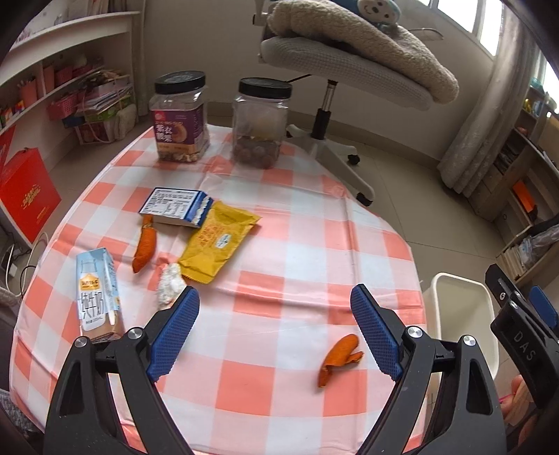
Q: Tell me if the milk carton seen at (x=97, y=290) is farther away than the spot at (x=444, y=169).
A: nope
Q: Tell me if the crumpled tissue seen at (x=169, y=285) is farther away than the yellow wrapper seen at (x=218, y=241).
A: nope
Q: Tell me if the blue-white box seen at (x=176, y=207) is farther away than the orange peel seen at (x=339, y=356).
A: yep
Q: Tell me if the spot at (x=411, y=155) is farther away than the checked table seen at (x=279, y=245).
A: yep
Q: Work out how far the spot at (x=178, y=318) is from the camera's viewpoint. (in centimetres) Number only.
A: 8.5
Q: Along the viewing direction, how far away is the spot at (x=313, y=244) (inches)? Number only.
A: 12.1
